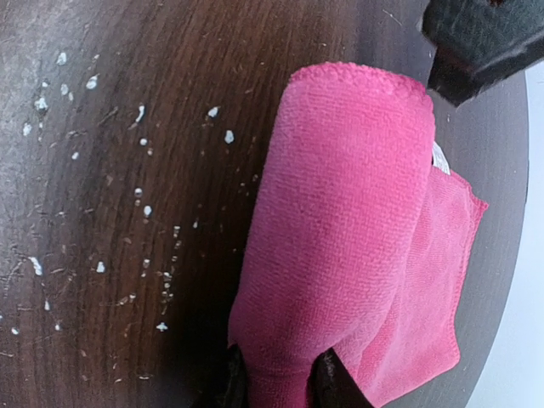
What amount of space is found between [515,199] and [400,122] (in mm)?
414

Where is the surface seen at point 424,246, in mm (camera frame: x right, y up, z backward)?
(82, -25, -145)

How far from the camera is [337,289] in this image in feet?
0.231

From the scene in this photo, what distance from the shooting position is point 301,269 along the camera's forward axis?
0.234 feet

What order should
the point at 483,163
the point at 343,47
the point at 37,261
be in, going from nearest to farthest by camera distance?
the point at 37,261 → the point at 343,47 → the point at 483,163

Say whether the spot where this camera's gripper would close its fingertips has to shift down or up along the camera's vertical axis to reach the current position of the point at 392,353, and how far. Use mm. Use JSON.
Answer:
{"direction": "down", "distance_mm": 30}

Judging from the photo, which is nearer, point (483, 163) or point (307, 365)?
point (307, 365)

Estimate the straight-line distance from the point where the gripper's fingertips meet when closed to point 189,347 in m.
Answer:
0.033

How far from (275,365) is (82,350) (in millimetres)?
64

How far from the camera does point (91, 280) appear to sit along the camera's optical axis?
0.074 metres

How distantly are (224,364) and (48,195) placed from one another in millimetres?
72

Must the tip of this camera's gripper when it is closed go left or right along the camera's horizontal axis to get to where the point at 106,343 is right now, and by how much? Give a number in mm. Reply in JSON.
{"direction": "left", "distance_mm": 58}

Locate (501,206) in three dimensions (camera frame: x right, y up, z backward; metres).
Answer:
(0.275, -0.005, -0.277)

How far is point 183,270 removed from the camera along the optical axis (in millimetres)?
90

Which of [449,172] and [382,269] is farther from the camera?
[449,172]

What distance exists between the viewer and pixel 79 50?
0.212 feet

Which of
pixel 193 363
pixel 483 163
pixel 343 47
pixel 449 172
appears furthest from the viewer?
pixel 483 163

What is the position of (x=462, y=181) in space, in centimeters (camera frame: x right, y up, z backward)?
(13.1, 1.4, -17.3)

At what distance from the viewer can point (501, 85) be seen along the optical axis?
0.883 ft

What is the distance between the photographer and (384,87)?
2.70 inches

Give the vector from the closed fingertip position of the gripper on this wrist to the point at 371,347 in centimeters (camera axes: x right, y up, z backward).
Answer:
(4.5, -1.6, -3.1)

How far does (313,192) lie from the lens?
0.071 meters

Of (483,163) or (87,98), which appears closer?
(87,98)

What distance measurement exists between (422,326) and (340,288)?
12.9cm

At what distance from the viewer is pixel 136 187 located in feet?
0.261

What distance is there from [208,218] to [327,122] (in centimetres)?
4.9

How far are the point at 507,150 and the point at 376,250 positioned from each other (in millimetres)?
348
